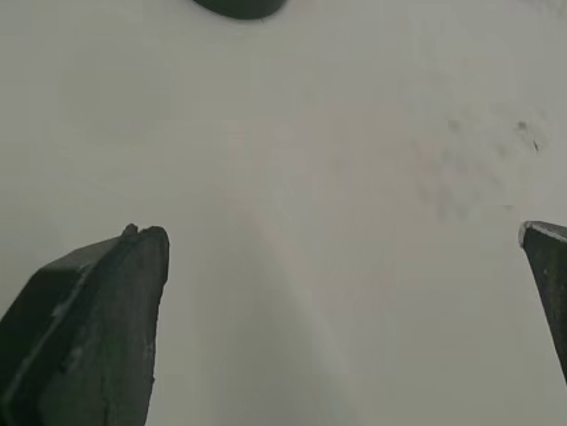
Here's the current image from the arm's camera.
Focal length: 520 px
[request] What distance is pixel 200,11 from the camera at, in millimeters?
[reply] Around 185 millimeters.
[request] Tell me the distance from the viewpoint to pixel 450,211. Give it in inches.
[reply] Around 7.2 inches.
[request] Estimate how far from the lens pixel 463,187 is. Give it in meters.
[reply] Around 0.190 meters.
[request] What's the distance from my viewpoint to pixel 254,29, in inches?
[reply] Around 7.5 inches.
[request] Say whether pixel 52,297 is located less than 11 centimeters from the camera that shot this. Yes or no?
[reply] Yes.
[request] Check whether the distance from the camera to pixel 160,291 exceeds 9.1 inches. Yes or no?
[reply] No.
